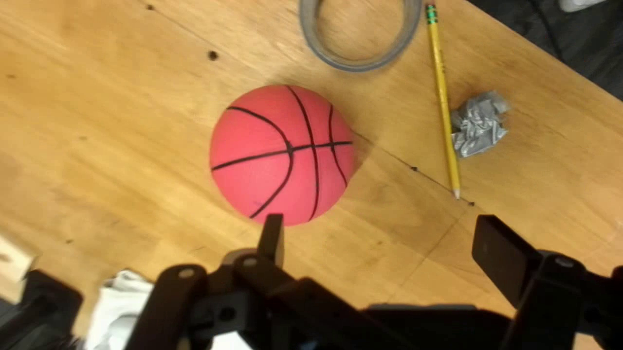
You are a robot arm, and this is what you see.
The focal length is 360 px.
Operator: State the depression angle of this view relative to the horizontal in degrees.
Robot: 68 deg
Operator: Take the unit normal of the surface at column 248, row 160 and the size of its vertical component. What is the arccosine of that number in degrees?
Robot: 10 deg
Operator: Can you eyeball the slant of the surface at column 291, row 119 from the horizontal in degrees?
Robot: 46 deg
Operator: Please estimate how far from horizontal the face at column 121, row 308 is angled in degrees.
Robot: 4 deg
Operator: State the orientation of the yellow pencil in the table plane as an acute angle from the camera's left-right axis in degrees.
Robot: 75 deg
